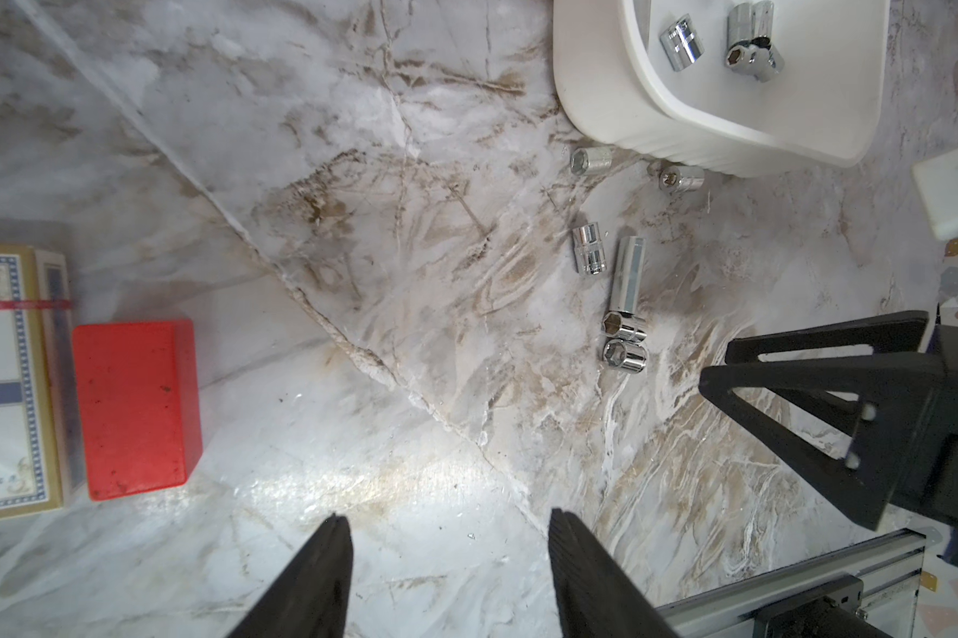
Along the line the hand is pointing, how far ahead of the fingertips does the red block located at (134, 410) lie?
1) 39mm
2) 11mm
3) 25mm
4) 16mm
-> 1)
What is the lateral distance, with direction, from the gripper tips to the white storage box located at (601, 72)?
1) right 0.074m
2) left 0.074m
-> 1)
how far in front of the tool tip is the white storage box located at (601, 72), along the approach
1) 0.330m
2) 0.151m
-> 2)
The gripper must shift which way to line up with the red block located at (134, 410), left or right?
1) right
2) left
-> 2)
